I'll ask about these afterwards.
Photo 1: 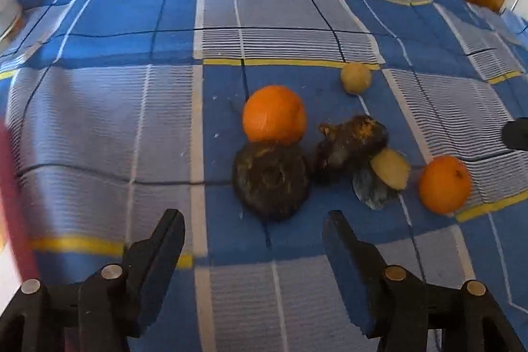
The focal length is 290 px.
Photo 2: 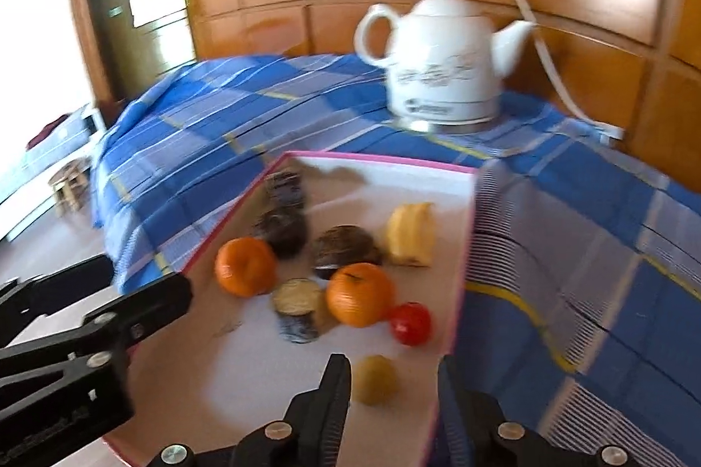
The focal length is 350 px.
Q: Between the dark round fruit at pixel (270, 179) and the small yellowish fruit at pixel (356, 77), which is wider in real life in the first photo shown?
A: The dark round fruit.
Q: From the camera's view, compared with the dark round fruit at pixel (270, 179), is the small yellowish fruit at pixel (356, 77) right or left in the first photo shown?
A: Right.
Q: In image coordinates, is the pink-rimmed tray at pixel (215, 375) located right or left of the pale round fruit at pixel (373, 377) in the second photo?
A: Left.
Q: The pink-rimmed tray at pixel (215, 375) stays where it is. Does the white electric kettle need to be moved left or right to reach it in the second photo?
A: Left.
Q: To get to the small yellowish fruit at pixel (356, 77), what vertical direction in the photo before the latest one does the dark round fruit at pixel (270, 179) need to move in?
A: Up.
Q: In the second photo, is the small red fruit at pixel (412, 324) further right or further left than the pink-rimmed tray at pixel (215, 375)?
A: Right.
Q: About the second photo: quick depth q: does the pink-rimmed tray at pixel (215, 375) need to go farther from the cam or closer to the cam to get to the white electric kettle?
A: Farther.
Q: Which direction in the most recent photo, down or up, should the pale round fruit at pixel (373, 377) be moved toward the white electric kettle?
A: Up.
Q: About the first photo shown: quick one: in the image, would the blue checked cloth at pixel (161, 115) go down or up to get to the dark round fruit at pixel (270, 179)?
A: Down.
